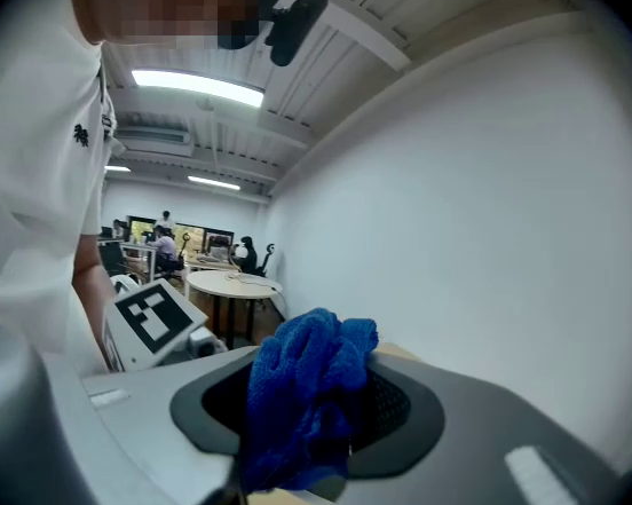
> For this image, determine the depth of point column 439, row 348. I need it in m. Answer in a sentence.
The depth of point column 439, row 348 is 0.647 m.
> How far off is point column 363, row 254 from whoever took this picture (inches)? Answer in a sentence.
The depth of point column 363, row 254 is 48.5 in.
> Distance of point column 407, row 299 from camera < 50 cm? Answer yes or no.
No
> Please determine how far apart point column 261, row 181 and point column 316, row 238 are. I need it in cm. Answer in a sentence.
Point column 316, row 238 lies at a distance from point column 261, row 181 of about 358.6 cm.
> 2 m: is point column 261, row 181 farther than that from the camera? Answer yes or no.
Yes
